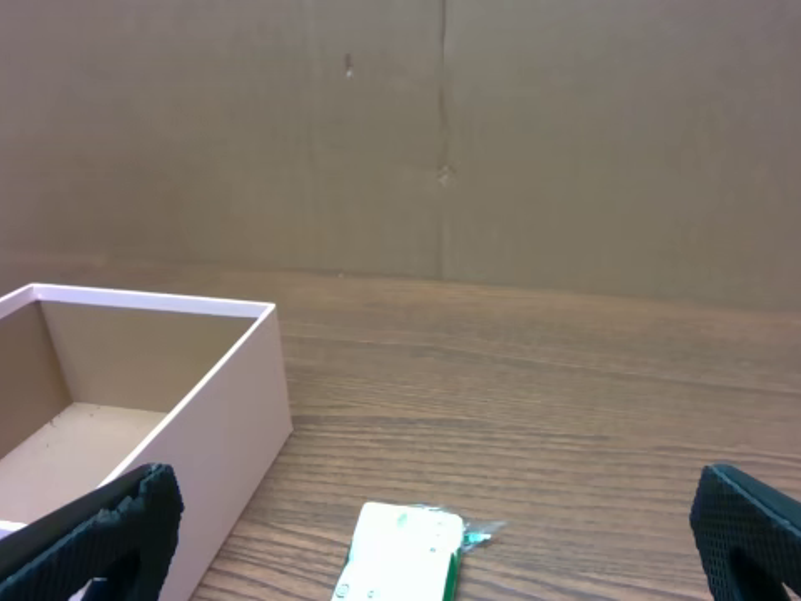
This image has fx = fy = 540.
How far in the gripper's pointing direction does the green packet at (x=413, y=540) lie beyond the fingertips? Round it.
Roughly 13cm ahead of the tips.

